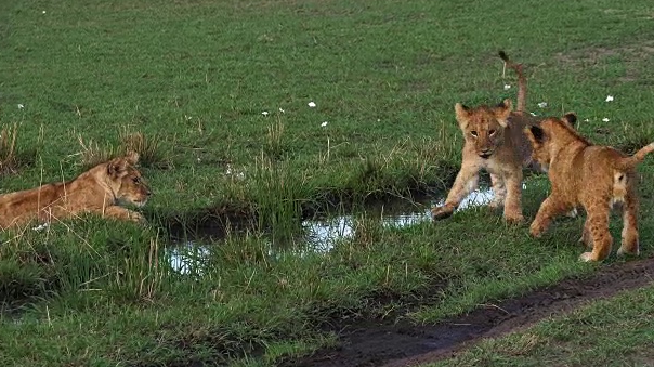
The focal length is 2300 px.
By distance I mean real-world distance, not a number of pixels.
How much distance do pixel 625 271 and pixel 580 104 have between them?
1004cm

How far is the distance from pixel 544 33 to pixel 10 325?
21219 mm

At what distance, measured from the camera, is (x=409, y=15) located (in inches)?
1486

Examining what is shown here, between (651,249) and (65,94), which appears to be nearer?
(651,249)

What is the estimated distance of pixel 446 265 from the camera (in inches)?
589

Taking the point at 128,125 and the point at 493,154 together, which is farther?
the point at 128,125

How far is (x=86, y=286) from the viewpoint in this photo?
14.1m

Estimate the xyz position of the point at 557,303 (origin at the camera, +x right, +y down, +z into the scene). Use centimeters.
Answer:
(137, 71, 1364)

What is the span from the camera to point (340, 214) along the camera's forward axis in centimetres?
1834

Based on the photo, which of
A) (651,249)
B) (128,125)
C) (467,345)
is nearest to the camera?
(467,345)

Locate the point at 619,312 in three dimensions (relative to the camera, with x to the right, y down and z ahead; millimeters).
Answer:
(1603, 705, 12559)

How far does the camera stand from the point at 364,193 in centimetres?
1881

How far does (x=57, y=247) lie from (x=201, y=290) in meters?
1.52

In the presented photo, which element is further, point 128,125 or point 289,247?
point 128,125

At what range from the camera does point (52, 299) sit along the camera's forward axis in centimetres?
1396

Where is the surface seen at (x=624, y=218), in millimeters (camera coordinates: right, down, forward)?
(1951, 227, 15066)

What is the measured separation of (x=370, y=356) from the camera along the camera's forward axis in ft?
41.0

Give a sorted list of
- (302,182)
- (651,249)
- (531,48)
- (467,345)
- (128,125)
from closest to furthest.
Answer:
(467,345) → (651,249) → (302,182) → (128,125) → (531,48)

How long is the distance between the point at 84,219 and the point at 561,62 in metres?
14.0

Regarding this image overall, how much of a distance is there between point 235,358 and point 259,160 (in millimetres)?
8208

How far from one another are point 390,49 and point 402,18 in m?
5.07

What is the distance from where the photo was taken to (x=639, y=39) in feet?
105

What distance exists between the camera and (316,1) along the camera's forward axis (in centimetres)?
4210
